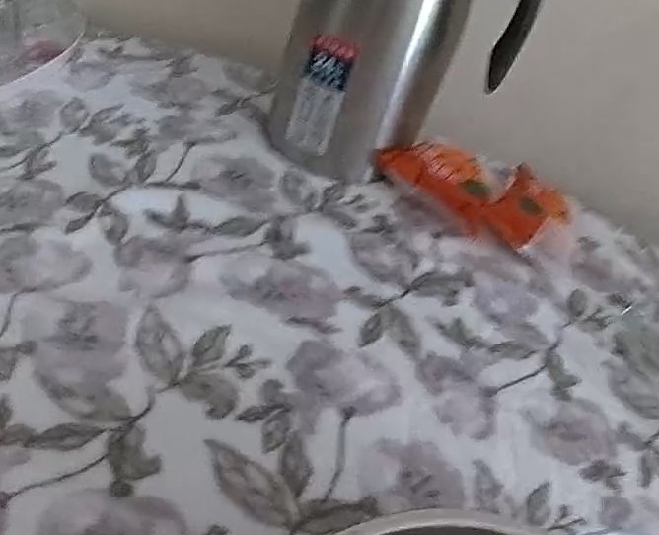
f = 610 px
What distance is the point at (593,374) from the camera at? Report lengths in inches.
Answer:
Its depth is about 16.1in.
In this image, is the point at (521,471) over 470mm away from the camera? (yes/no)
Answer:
No.
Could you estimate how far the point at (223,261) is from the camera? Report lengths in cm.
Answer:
Roughly 40.0cm from the viewpoint.
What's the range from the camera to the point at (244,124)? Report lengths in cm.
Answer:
Depth: 52.7cm.
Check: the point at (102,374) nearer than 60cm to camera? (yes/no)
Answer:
Yes.
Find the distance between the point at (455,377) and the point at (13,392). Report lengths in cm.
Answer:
That's roughly 26.8cm.
